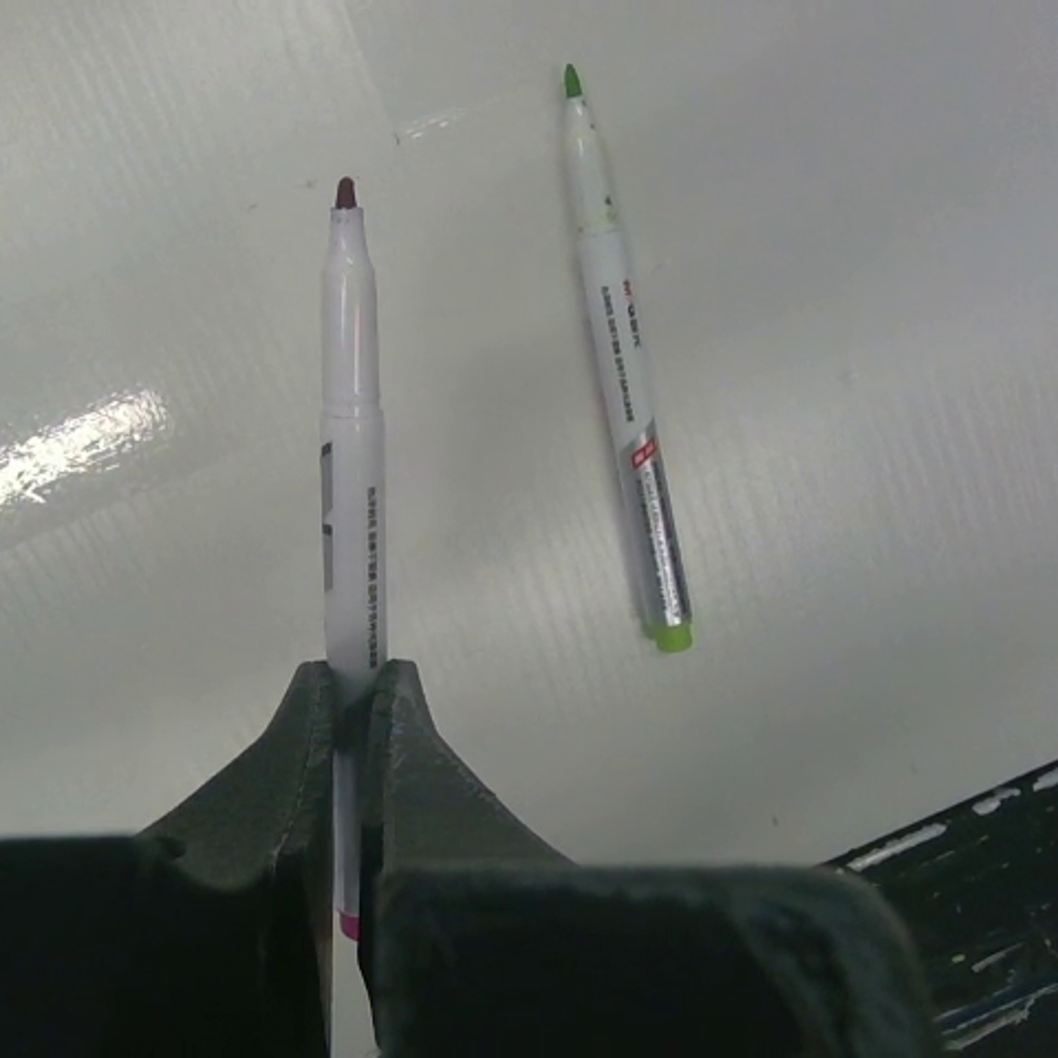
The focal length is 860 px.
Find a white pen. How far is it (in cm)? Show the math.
Position in the image: (622, 358)
Edge pixels: (571, 66), (672, 650)
Span in pixels = √((672 − 571)² + (650 − 66)²) = 593 px
True span ≈ 13.4 cm
Distance from the camera = focal length × true span / span in pixels = 860 × 13.4 / 593 = 19.4 cm
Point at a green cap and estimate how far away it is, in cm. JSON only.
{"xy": [675, 638], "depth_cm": 20.6}
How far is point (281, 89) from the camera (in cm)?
18.1
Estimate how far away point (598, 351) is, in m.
0.195
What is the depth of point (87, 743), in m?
0.205
